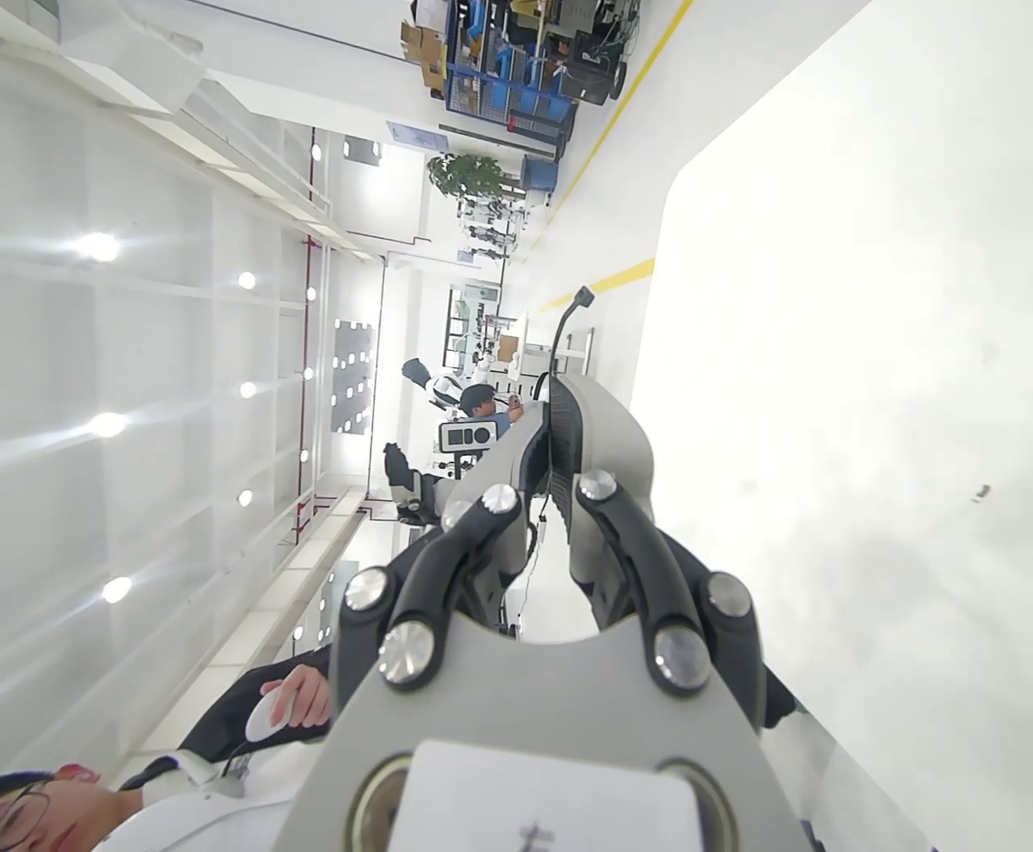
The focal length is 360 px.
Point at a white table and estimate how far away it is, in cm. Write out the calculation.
Location: (807, 242)
Edge pixels: (832, 36), (832, 734)
Size in the image = 734 - 36 = 698 px
Actual size: about 59.8 cm
Distance = focal length * actual size / size in the image = 360 * 59.8 / 698 = 30.8 cm
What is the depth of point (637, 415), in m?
0.636
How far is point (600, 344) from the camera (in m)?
2.789
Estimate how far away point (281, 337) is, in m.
5.605
